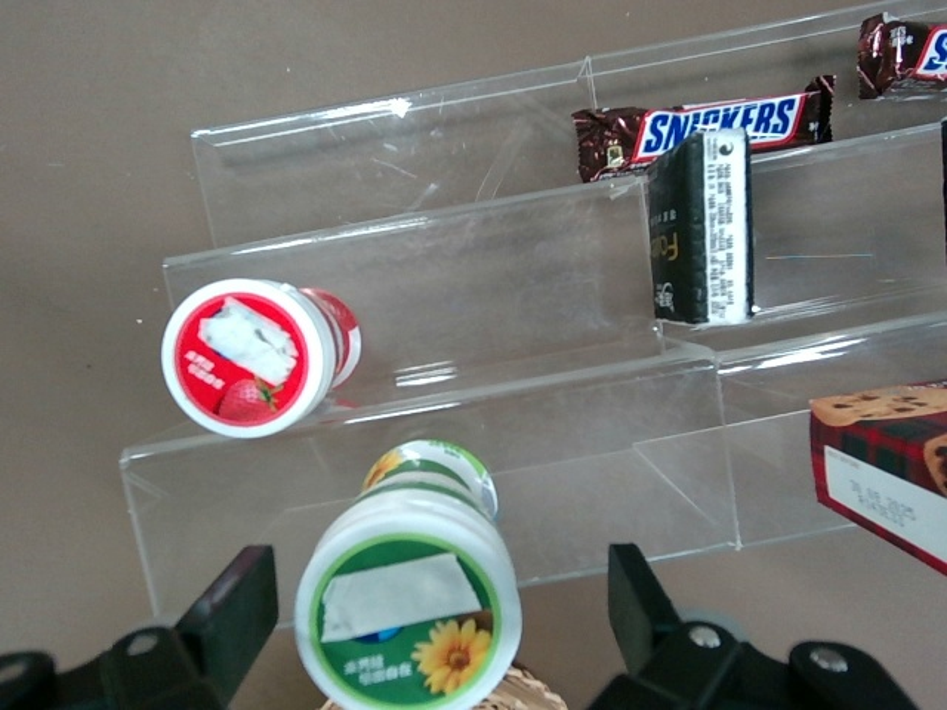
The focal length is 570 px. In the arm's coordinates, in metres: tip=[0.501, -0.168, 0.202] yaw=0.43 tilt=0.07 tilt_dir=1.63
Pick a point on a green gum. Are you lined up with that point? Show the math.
Green gum: at (407, 599)
Spot straight below the gripper: (444, 551)
Gap right in the image ≈ -0.008 m
Gap up in the image ≈ -0.003 m
Image right, in the arm's axes = (cos(yaw), sin(yaw)) = (cos(0.43), sin(0.43)) = (0.909, 0.417)
Image up, in the arm's axes = (-sin(yaw), cos(yaw)) = (-0.417, 0.909)
Move = gap right × image right + gap up × image up = -0.008 × (0.909, 0.417) + (-0.003) × (-0.417, 0.909) = (-0.006, -0.006) m
Goal = tip + move = (0.501, -0.168) + (-0.006, -0.006) = (0.495, -0.174) m
Length of the move = √((-0.006)² + (-0.006)²) = 0.008 m
Lined up (within 0.02 m)? 0.008 < 0.02, so yes
